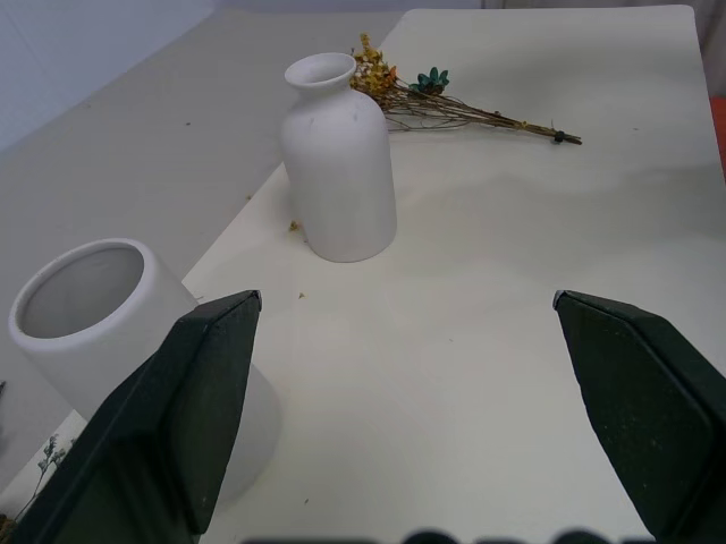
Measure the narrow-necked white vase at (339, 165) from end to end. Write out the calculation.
Physical size ≈ 14.1 cm
Opposite edges: (319, 55), (356, 260)
Size in the image = √((356 − 319)² + (260 − 55)²) = 208 px
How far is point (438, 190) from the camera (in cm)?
39.1
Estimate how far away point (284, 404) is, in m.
0.27
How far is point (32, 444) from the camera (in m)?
0.27
